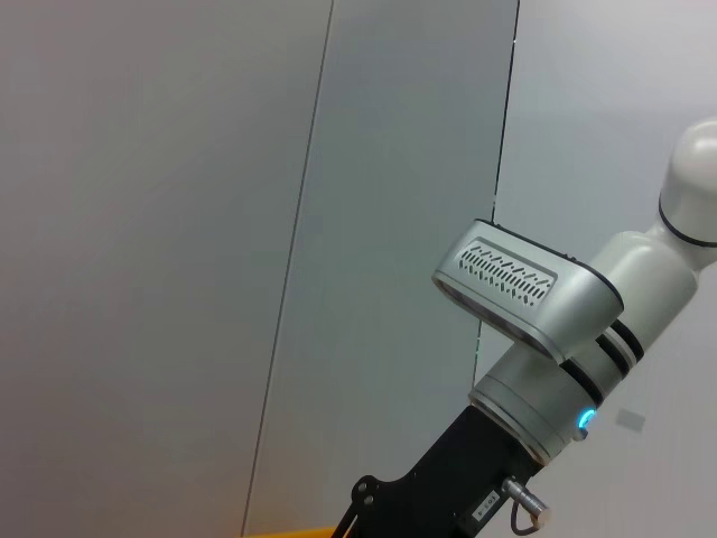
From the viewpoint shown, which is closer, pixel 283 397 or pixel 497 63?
pixel 283 397

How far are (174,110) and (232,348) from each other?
0.631 ft

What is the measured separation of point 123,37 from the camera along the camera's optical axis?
47.5cm

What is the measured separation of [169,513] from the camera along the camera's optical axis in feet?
1.672

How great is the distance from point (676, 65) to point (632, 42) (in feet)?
0.227

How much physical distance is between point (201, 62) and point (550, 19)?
2.087 ft

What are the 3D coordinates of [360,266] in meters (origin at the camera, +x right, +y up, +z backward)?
(0.010, 0.006, -0.706)

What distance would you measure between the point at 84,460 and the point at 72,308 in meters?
0.101

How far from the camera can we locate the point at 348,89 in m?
0.688

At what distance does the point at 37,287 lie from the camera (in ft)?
1.399

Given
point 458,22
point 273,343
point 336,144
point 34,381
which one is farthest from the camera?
point 458,22

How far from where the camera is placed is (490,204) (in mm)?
952

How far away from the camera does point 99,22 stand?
459 mm

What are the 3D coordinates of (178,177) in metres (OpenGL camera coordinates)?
(-0.129, 0.071, -0.514)

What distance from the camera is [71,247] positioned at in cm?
44.4

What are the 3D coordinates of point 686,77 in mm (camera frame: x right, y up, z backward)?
(421, 244, -865)

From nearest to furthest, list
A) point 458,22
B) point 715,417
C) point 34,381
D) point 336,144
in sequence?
point 34,381
point 336,144
point 715,417
point 458,22

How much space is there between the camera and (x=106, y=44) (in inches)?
18.26

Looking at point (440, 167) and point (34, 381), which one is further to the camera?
point (440, 167)

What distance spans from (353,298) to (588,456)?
36.6cm

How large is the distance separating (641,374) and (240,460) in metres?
0.503

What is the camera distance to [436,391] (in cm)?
83.8

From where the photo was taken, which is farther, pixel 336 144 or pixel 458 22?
pixel 458 22
